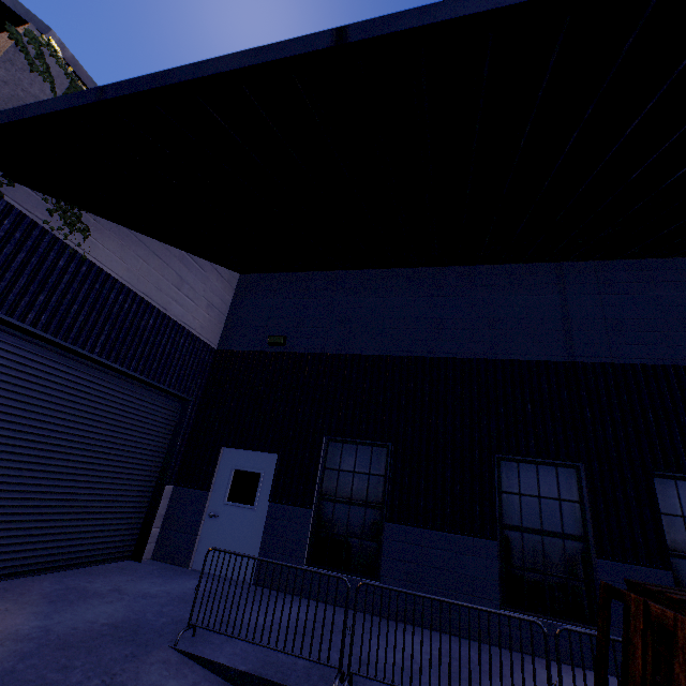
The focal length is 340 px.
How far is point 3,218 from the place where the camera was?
16.0ft

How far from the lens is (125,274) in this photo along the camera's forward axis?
6.74 m

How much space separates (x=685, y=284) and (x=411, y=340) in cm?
570

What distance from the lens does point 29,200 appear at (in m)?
5.16

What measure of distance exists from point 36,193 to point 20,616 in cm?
575

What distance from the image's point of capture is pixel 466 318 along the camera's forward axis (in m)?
8.00

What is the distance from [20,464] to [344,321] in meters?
6.59

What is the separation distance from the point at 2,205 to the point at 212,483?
247 inches

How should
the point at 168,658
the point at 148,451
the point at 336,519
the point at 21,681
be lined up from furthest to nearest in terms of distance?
the point at 148,451 > the point at 336,519 > the point at 168,658 > the point at 21,681

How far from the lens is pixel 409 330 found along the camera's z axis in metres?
8.23

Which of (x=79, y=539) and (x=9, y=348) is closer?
(x=9, y=348)

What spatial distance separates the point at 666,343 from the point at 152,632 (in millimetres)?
9733

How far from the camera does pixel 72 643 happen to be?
372 cm

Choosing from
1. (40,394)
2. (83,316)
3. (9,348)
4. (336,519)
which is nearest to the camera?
(9,348)

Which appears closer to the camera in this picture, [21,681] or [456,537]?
[21,681]

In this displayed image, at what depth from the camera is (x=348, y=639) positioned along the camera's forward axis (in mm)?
4934

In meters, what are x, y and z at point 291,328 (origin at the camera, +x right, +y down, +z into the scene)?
(-1.38, -0.38, 9.12)

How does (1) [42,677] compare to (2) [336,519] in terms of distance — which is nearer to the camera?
(1) [42,677]

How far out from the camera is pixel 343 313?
8.91 meters

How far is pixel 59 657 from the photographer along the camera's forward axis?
344 centimetres

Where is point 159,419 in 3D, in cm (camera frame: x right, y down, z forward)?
(-421, 175, 785)

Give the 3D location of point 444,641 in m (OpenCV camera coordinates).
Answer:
(1.60, 4.70, 5.40)

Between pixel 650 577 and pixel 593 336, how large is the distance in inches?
166
